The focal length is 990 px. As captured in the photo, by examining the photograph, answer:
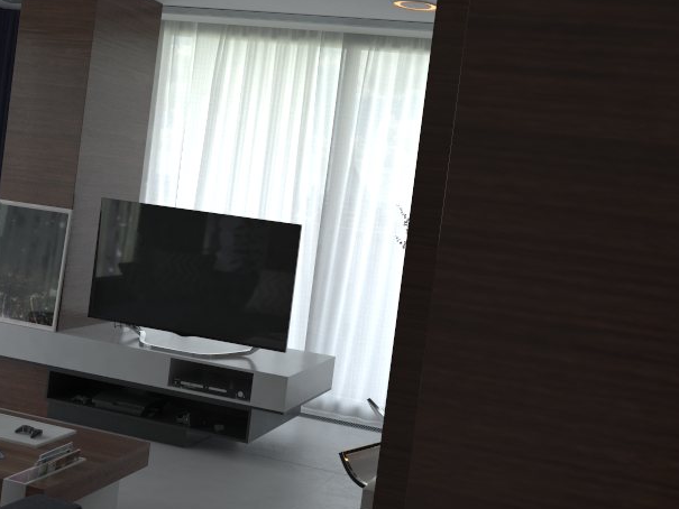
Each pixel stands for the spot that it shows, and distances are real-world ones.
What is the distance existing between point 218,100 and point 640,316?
641 centimetres

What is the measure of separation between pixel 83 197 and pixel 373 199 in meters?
1.97

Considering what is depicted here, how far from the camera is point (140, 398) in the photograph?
559cm

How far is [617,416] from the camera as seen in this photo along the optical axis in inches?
27.3

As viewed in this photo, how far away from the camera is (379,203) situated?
656cm

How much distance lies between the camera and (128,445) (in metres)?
4.10

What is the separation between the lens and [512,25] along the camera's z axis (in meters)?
0.70

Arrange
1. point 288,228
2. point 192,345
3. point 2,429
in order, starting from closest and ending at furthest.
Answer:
point 2,429 → point 288,228 → point 192,345

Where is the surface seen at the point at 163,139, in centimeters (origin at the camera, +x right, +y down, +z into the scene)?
(-127, -83, 708)

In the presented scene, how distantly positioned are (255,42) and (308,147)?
830 millimetres

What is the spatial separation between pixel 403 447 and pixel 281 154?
4573mm

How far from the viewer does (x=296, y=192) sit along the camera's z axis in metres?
6.74

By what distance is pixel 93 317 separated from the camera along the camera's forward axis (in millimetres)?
5715

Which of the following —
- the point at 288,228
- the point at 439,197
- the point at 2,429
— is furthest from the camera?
the point at 288,228

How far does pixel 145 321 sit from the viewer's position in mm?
5630

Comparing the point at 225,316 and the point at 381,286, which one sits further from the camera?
the point at 381,286

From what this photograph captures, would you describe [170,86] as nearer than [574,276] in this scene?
No

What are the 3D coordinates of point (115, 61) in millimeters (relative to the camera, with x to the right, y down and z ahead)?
(-1332, -1149, 5790)

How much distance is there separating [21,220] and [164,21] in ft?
6.94

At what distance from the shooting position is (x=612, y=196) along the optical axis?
690 millimetres

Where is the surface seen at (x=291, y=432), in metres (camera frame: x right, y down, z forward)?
(-0.30, 1.08, 6.10)

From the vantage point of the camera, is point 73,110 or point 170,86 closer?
point 73,110

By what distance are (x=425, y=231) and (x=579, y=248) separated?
5.74 ft
